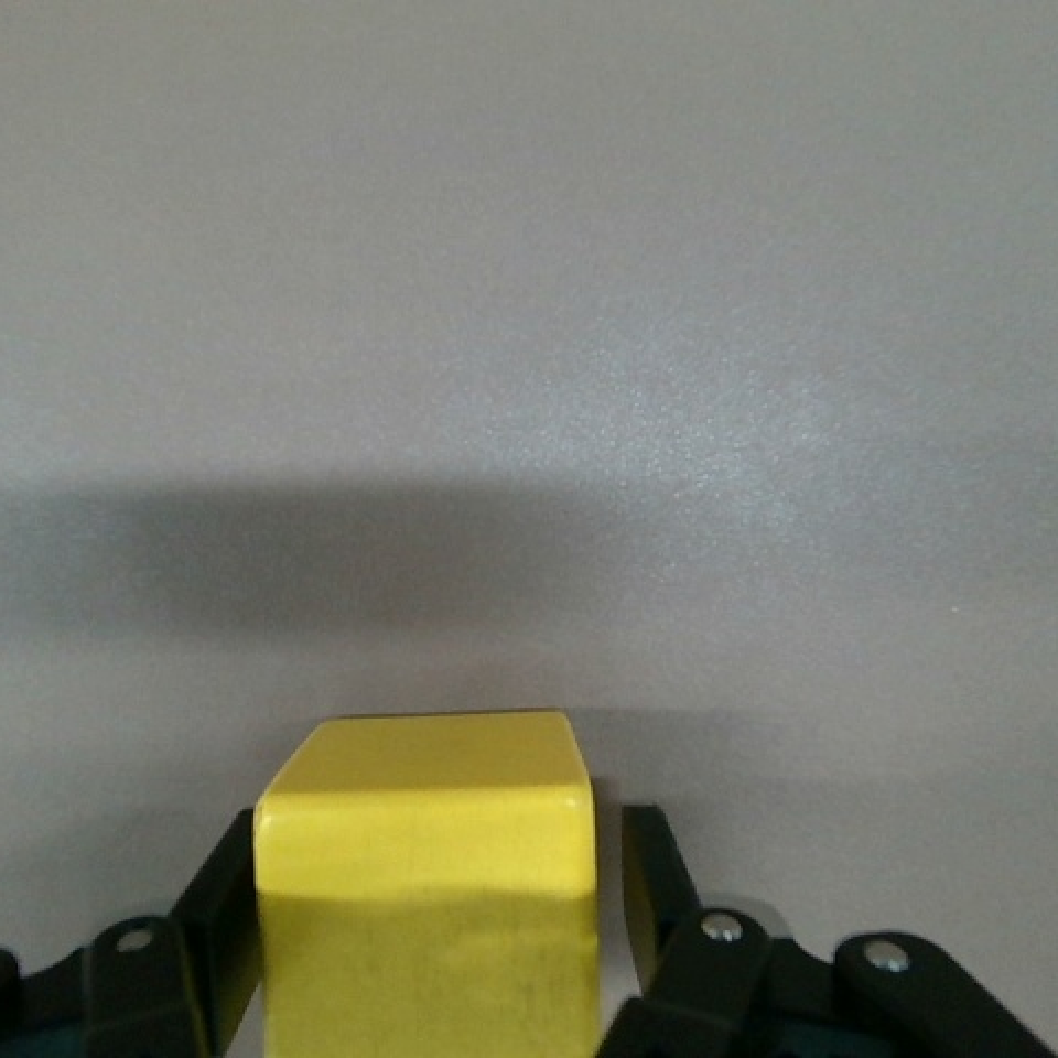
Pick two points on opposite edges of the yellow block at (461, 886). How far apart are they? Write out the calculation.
True size ~ 4.9 cm
Opposite edges: (259, 892), (594, 883)
Apparent size = sqrt((594 - 259)**2 + (892 - 883)**2) = 335 px
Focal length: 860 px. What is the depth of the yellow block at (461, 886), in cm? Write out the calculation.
Depth = focal length * true size / apparent size = 860 * 4.9 / 335 = 12.6 cm
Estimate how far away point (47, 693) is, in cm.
16.6
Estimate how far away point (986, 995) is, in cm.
9.7
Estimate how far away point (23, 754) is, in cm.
16.7
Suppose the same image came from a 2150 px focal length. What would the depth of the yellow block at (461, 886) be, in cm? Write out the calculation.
Depth = focal length * true size / apparent size = 2150 * 4.9 / 335 = 31.4 cm
